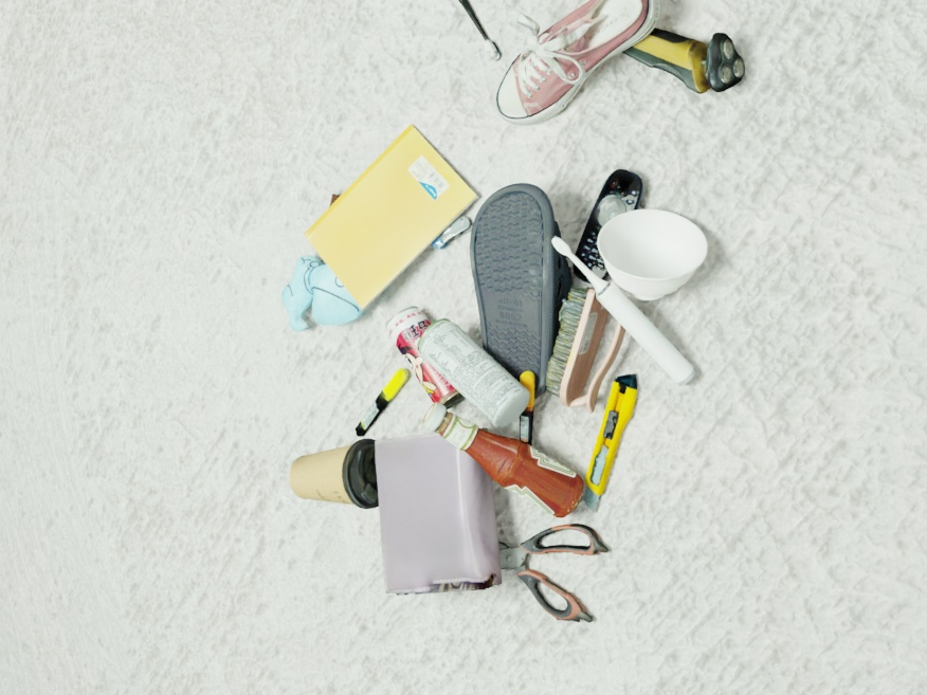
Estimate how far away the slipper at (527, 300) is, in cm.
116.1
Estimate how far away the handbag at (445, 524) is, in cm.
121.0
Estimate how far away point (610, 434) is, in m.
1.140
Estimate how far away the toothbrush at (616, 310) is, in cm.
107.8
